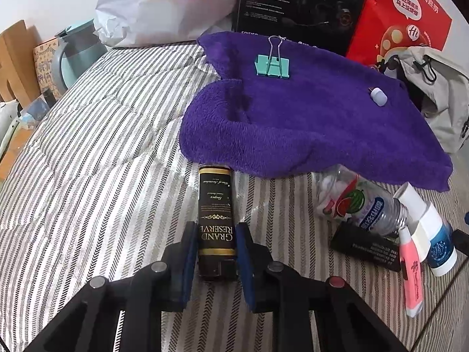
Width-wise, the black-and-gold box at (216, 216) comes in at 2 centimeters.
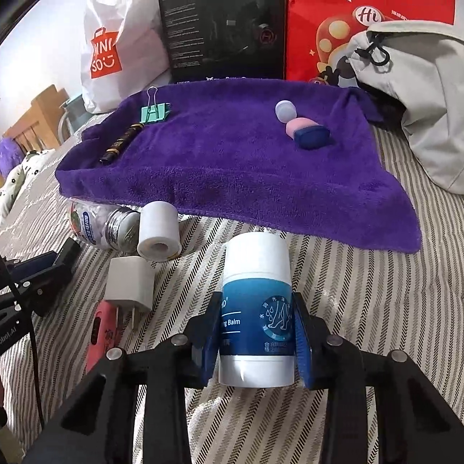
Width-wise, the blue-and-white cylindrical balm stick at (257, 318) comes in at 3 centimeters.
